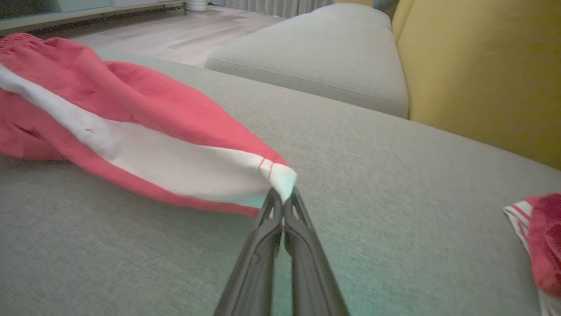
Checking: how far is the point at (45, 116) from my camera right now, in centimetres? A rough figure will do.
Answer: 16 centimetres
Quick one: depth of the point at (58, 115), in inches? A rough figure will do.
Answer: 6 inches
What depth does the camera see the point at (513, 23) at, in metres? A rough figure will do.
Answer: 0.30 metres
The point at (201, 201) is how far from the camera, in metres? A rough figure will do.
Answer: 0.13 metres
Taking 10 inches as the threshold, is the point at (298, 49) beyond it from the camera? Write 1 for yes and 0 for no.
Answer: 1
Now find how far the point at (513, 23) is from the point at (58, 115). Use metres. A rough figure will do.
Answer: 0.57 metres
